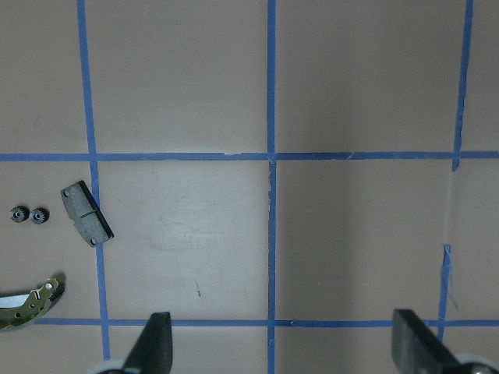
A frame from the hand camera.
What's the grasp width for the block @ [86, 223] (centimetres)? 4.1 centimetres, roughly.
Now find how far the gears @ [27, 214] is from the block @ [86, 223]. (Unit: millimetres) 86 millimetres or so.
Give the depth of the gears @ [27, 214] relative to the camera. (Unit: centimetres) The camera is 49.9 centimetres from the gears @ [27, 214].
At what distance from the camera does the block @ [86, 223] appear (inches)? The block @ [86, 223] sits about 19.3 inches away.
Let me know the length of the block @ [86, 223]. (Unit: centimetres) About 8.9 centimetres, I think.
